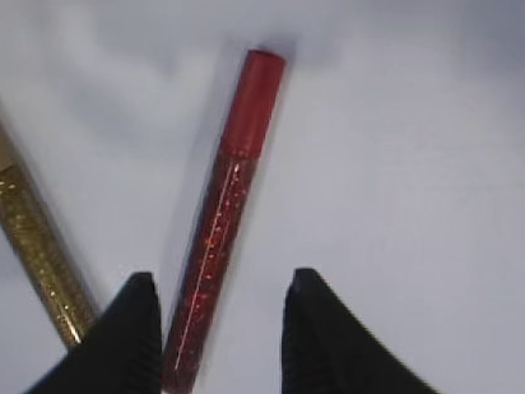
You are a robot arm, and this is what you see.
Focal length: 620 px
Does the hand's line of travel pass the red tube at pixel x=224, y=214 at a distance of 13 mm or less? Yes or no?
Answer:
no
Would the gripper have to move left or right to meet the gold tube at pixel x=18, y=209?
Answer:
left
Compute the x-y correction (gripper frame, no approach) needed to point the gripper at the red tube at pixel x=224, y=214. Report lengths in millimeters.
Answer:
right: 4, down: 28
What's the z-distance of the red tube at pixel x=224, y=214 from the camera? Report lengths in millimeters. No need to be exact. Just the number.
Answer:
204
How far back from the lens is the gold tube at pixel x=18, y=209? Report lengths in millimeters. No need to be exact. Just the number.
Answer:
216
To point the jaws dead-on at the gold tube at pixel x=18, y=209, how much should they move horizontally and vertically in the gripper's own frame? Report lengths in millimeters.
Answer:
left: 67, down: 32
